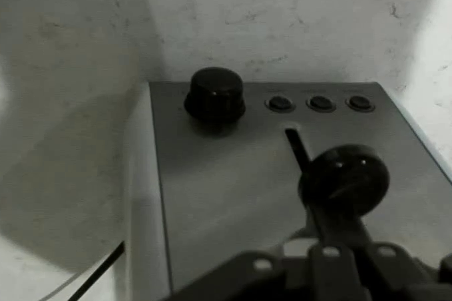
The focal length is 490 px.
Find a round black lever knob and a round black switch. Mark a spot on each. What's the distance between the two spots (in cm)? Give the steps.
Round black lever knob: pixel (343, 184), depth ≈ 16.0 cm
Round black switch: pixel (213, 99), depth ≈ 22.7 cm
Difference across the image ≈ 6.0 cm
Depth difference = 22.7 - 16.0 = 6.7 cm
Distance = √(difference across the image² + depth difference²) = √(6.0² + 6.7²) = 9.0 cm
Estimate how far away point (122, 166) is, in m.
0.318
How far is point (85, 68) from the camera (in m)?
0.267
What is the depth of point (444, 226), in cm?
20.9
